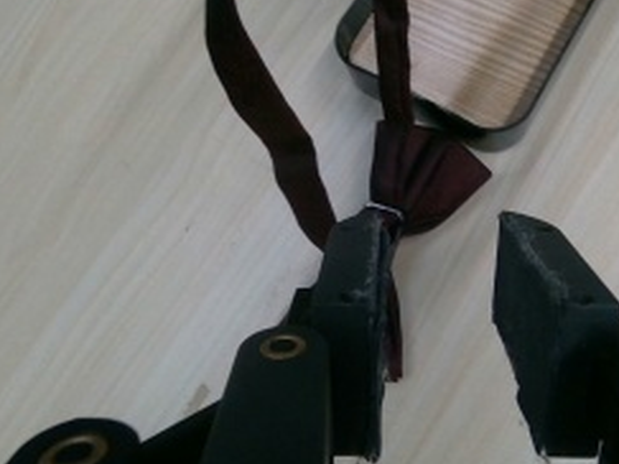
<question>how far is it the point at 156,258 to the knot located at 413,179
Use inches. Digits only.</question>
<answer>5.3</answer>
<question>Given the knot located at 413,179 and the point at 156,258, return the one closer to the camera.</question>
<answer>knot located at 413,179</answer>
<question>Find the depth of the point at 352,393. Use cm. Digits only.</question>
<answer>7.9</answer>
